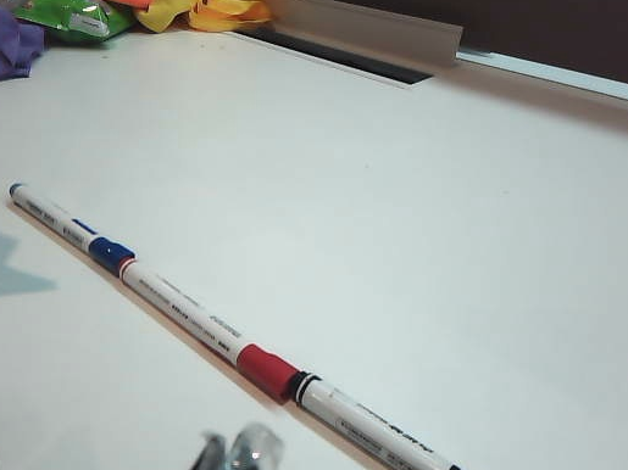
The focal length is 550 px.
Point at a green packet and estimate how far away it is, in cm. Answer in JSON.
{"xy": [82, 14], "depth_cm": 78.7}
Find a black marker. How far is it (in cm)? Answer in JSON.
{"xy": [398, 438], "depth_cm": 24.4}
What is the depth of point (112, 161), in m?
0.499
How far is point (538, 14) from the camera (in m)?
0.657
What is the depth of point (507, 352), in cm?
30.7
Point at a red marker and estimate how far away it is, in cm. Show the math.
Position in the image: (209, 324)
Edge pixels: (254, 385), (274, 354)
Apparent size = √((274 − 254)² + (385 − 354)²) = 37 px
Real size ≈ 1.9 cm
Depth = focal length × real size ÷ apparent size = 550 × 1.9 ÷ 37 = 28.2 cm
